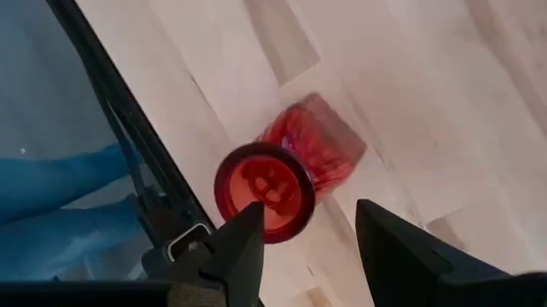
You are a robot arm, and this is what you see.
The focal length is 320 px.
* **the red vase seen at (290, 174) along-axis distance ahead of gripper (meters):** 0.006
